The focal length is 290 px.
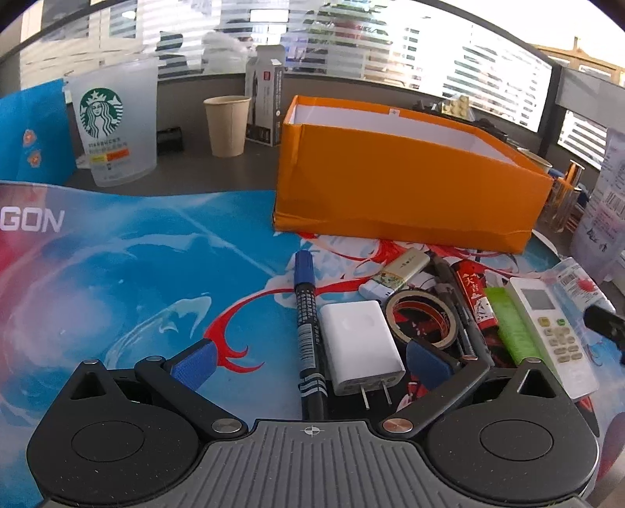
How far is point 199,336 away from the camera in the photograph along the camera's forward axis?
177 millimetres

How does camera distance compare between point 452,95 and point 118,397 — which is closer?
point 118,397

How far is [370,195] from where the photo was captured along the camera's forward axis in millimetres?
243

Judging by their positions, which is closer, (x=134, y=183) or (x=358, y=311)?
(x=358, y=311)

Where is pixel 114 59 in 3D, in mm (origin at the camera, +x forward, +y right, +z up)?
(363, -399, 419)

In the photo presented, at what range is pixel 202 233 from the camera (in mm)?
262

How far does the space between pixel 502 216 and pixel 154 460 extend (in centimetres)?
32.3

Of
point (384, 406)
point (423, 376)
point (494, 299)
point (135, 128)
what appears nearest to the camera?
point (423, 376)

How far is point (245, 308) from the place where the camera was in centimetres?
19.9

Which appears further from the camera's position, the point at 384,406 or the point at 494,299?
the point at 494,299

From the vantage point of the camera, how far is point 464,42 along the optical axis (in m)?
0.402

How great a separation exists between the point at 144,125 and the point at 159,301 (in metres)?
0.296

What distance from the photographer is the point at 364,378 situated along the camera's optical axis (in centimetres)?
14.7

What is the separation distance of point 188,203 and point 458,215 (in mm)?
286

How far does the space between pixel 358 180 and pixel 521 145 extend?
1.919 ft

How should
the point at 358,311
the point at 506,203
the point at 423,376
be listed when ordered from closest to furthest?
the point at 423,376, the point at 358,311, the point at 506,203

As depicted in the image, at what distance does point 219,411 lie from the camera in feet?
0.217

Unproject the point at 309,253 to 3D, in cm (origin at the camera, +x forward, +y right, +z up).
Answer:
(23.4, -0.3, 1.3)

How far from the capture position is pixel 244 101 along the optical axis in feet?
1.232

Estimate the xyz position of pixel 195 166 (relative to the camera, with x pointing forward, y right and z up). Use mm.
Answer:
(396, -179, 155)

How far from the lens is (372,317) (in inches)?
6.89

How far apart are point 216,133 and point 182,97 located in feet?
0.520

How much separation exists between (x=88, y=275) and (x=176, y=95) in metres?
0.413
